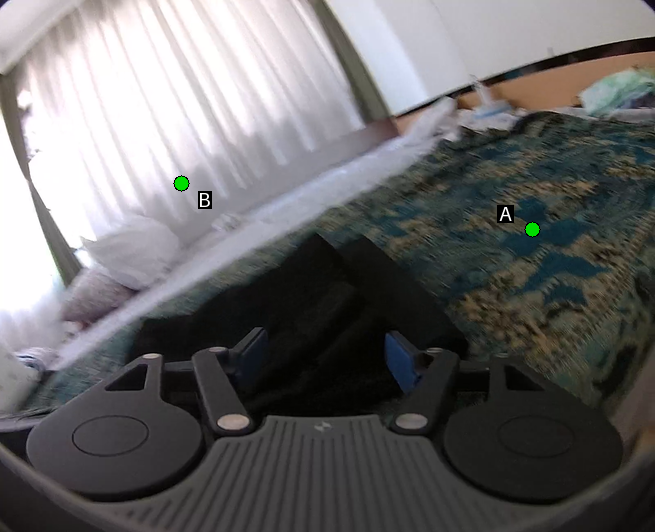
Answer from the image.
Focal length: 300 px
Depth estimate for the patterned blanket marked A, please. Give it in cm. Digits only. 20.5
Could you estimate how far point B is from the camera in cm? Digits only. 161.5
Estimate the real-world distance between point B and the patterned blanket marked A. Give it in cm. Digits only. 177.9
